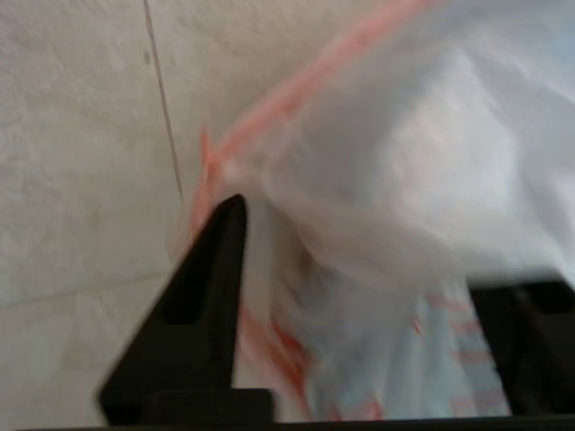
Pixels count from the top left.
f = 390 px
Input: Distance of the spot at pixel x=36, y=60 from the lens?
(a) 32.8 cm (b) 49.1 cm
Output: a
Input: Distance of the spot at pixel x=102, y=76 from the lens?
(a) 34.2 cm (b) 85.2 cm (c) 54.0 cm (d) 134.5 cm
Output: a
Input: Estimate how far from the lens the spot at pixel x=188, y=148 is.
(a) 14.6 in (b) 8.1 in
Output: a
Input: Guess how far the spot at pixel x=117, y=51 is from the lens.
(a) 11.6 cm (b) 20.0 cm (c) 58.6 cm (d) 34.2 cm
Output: d
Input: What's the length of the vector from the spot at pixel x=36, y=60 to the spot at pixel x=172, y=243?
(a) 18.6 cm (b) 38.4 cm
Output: a
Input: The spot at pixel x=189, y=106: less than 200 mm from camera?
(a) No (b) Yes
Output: a
